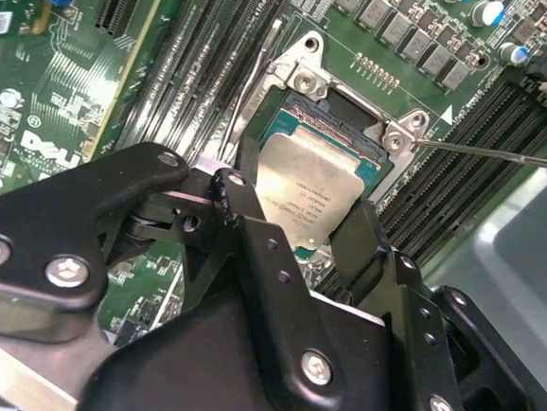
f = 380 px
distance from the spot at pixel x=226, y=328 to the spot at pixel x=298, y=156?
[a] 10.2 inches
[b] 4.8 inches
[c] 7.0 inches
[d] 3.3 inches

[d]

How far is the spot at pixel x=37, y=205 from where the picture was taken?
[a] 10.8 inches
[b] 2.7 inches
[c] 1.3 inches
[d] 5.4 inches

[b]

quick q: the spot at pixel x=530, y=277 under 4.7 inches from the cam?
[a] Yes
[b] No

[b]

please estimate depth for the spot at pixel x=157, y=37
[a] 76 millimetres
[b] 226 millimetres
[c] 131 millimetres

[c]

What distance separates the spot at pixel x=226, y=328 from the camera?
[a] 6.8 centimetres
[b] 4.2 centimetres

[a]

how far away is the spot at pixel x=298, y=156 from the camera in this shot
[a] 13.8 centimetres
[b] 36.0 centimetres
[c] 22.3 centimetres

[a]

